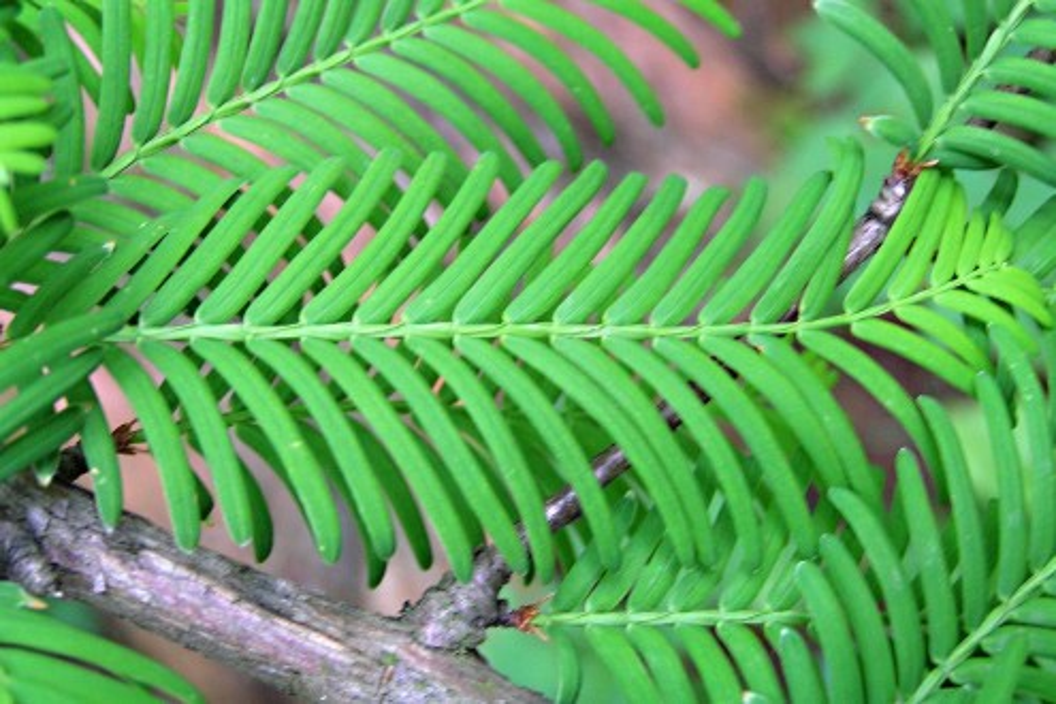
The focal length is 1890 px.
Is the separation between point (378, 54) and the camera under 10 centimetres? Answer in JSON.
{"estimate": false}
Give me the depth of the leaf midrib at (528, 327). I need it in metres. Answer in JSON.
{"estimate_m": 0.152}
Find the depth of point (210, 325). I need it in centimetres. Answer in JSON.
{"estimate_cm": 15.1}
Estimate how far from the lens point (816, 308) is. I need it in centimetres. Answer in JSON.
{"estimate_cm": 15.5}
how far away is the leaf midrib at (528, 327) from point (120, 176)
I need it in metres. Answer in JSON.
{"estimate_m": 0.038}
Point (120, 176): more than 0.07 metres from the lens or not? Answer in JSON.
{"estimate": true}
